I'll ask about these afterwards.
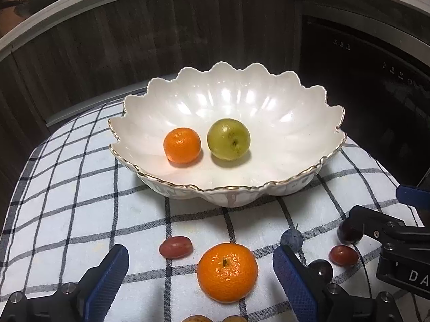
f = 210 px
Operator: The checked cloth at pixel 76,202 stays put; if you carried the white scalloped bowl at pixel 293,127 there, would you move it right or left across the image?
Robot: Left
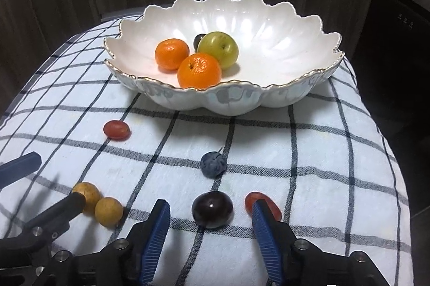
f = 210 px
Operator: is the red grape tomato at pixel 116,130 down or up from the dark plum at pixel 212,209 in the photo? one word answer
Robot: Up
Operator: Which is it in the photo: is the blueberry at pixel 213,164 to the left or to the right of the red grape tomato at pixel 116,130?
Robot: Right
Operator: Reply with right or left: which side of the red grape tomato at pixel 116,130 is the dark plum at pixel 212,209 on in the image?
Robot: Right
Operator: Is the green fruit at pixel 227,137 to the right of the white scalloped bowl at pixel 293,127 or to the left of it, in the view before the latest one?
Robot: Left
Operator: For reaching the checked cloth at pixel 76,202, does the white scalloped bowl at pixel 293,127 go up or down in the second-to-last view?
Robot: Down
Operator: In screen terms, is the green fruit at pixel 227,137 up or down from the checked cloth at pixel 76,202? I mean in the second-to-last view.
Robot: Up
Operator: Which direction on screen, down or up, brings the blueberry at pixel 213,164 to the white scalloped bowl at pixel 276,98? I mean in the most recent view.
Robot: Up
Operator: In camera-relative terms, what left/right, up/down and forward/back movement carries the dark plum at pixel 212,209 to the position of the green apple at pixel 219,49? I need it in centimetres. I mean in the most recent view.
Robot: 0.8 centimetres to the right, 14.8 centimetres up, 8.1 centimetres forward
